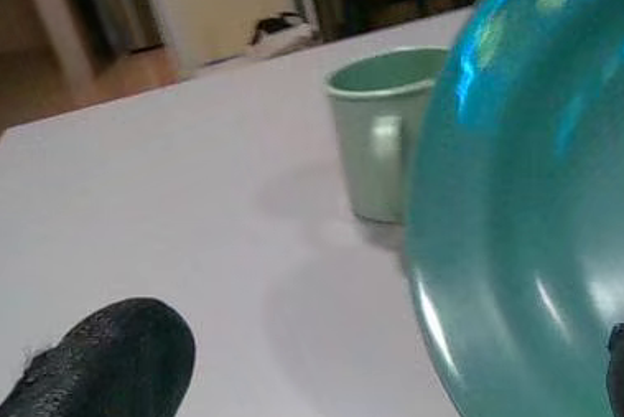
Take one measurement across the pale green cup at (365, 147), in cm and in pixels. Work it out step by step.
Physical span ≈ 9.4 cm
Edge pixels: (350, 204), (391, 51)
Apparent span = √((391 - 350)² + (204 - 51)²) = 158 px
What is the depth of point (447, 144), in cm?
21.8
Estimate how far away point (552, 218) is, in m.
0.217
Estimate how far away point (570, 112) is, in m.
0.212
